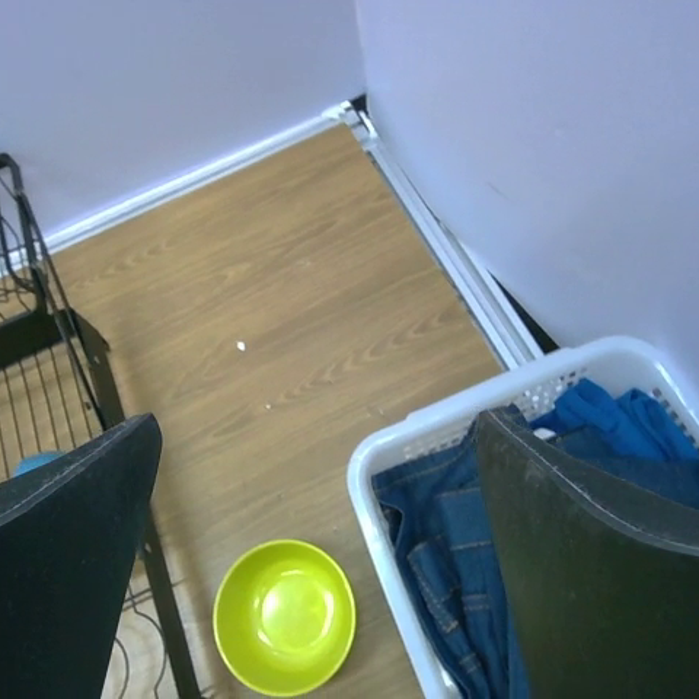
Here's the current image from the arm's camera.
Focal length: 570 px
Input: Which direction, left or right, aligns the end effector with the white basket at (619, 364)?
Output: Right
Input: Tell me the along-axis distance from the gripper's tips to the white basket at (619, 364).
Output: 20 centimeters
